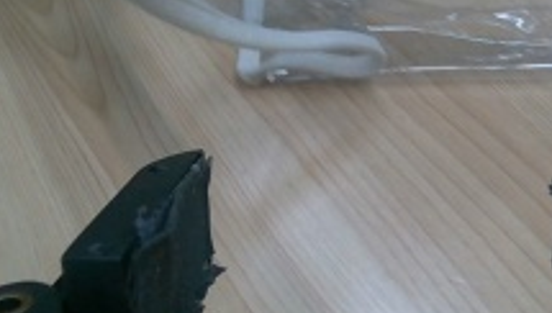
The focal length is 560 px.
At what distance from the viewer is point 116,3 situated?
29.9cm

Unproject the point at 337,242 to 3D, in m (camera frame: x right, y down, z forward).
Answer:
(0.023, 0.032, 0.205)

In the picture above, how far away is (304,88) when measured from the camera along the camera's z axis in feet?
0.828

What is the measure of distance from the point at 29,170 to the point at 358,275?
14.0cm

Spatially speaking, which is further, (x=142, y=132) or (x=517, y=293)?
(x=142, y=132)

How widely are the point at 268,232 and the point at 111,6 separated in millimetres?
159

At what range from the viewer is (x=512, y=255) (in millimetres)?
195

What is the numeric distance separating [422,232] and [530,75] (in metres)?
0.099

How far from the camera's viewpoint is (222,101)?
0.252 m

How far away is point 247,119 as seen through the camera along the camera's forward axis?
244mm

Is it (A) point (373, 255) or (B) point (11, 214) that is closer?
(A) point (373, 255)

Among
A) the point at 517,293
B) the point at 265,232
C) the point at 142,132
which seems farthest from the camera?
the point at 142,132

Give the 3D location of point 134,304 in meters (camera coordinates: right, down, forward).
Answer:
(-0.017, 0.018, 0.070)

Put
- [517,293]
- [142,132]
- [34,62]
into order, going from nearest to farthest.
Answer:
1. [517,293]
2. [142,132]
3. [34,62]

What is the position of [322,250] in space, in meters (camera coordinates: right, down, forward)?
(0.017, 0.034, 0.204)

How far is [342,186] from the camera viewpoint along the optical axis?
0.721 feet

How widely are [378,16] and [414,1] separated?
0.023 metres

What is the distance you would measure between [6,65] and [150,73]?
7.0 cm

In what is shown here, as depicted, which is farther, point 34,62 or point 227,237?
point 34,62

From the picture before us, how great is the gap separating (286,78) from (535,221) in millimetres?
122

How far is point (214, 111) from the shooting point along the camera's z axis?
0.816 ft

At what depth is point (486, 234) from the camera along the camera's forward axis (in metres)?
0.201

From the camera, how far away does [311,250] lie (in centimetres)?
20.5
